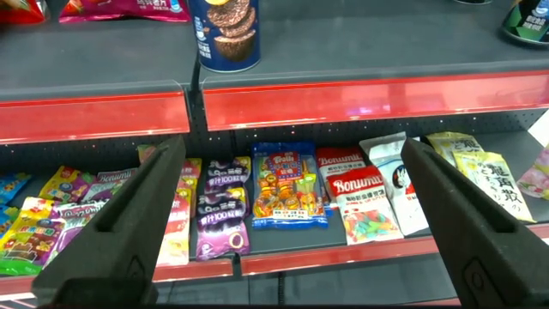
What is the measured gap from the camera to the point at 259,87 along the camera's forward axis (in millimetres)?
268

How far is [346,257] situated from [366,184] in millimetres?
166

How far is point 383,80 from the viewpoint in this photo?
27.6 cm

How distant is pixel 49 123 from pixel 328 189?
526mm

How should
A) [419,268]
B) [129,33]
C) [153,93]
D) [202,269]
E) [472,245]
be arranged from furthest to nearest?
[419,268] > [202,269] > [129,33] > [153,93] > [472,245]

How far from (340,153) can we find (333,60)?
456 mm

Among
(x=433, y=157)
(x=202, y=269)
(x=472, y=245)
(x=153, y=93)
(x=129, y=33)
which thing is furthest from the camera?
(x=202, y=269)

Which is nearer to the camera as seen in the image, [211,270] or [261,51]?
[261,51]

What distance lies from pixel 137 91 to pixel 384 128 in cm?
67.0

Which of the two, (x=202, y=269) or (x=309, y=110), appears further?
(x=202, y=269)

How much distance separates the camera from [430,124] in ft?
2.619

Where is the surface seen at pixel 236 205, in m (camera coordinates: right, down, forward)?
(-0.086, 0.106, 0.644)

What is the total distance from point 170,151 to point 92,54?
0.287 m

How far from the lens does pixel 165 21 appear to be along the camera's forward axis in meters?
0.379

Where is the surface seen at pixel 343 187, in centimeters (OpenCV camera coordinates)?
(15.8, 6.5, 64.3)

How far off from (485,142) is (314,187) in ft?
1.785

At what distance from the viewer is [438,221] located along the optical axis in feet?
0.324

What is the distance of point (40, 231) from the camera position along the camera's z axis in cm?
68.2

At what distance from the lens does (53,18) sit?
38.8 cm

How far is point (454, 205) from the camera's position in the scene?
90 millimetres

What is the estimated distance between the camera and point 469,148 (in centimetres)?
75.5

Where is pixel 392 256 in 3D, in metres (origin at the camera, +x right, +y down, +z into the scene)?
(0.263, 0.217, 0.626)

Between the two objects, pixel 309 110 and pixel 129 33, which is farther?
pixel 129 33
